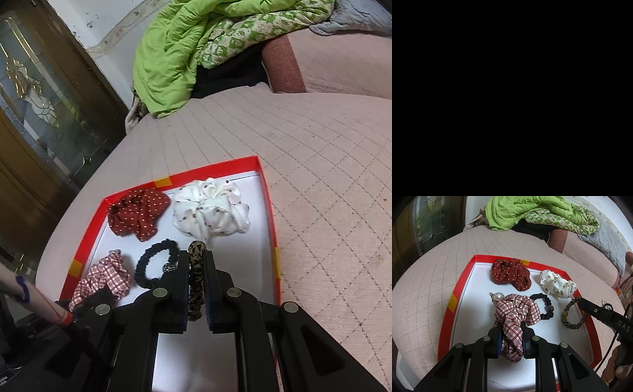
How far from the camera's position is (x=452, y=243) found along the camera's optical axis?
0.976 ft

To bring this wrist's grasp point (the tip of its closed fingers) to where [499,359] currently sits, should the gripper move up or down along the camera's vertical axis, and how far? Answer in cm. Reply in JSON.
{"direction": "down", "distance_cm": 4.6}

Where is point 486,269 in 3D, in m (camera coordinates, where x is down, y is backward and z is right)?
(-0.062, -0.201, -0.057)

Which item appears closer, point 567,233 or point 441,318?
point 441,318

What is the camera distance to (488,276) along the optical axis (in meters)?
0.189

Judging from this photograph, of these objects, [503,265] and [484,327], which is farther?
[503,265]

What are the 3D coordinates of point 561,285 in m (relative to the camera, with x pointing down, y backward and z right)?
(-0.023, -0.161, 0.097)

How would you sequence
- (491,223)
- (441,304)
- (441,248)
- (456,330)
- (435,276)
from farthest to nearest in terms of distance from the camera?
(491,223), (441,248), (435,276), (441,304), (456,330)

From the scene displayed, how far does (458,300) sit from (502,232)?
47.5cm

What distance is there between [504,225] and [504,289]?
464 mm

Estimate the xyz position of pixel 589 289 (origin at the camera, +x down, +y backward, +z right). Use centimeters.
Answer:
(-3.1, -28.0, 31.5)

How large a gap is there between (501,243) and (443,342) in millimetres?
382

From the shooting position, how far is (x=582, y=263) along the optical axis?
18.67 inches

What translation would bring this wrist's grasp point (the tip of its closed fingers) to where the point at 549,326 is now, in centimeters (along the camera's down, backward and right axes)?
(1.6, -1.3, 6.5)

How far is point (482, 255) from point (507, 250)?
0.454 ft

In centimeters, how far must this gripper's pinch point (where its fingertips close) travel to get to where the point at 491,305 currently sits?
4.2

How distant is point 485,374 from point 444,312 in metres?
0.129

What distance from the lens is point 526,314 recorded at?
0.116 meters

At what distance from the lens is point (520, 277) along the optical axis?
16.6 cm

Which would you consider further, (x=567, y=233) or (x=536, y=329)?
(x=567, y=233)

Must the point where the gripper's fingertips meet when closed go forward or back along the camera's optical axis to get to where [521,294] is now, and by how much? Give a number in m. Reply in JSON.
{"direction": "forward", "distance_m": 0.044}

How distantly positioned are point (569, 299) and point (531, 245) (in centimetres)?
32.2

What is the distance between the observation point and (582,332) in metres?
0.148

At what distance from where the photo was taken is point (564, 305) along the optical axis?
0.600 ft

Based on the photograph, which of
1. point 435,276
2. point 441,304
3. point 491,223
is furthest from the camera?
point 491,223

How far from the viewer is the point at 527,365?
0.325 feet

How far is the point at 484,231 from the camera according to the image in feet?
1.357
